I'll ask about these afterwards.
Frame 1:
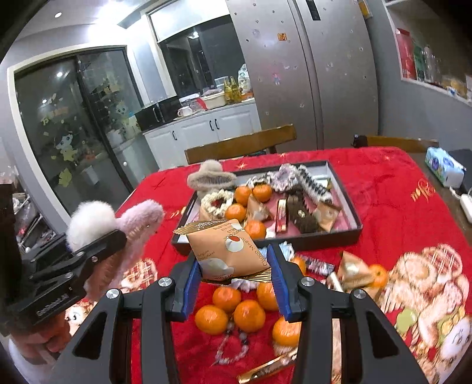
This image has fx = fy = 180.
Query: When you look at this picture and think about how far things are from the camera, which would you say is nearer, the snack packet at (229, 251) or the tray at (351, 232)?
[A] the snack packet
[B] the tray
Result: A
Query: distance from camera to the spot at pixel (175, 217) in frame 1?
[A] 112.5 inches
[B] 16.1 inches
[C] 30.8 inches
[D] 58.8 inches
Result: B
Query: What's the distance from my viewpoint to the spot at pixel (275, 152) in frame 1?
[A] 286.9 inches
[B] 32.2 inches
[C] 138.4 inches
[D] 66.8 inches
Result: B
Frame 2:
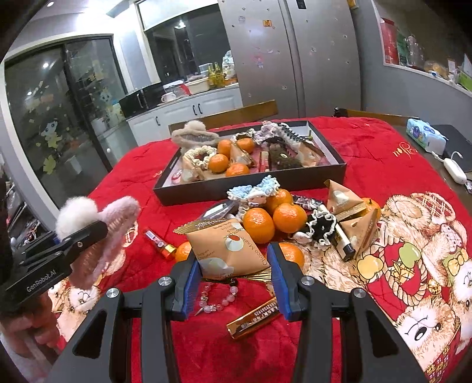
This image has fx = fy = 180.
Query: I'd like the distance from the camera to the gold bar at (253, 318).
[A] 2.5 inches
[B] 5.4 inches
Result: B
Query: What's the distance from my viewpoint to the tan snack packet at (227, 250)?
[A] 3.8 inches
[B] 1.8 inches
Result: A
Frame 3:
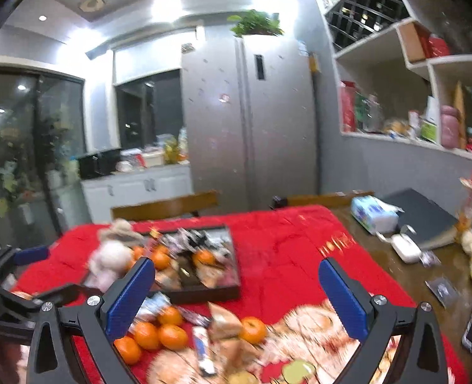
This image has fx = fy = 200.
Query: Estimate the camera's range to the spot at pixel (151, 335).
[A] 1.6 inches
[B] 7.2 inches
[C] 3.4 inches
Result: B
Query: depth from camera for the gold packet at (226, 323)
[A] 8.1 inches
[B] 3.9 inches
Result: A
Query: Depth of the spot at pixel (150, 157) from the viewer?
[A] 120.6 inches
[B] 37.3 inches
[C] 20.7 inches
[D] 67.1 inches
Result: D
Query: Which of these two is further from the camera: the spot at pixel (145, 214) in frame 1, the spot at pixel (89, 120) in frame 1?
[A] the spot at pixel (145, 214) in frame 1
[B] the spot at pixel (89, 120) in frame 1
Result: B
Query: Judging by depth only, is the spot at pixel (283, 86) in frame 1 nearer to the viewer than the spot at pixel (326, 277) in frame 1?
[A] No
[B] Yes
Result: A
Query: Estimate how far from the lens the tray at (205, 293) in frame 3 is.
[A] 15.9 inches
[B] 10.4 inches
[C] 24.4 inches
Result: B
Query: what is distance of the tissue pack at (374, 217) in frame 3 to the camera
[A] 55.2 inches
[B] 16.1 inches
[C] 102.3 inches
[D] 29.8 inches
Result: B
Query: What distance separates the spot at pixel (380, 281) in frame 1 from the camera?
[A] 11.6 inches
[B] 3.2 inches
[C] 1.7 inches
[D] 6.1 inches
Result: D
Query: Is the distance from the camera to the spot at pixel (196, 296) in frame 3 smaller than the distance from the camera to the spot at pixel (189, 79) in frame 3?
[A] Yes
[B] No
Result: A
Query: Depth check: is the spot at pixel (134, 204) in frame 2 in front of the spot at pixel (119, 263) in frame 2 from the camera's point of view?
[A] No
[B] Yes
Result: B
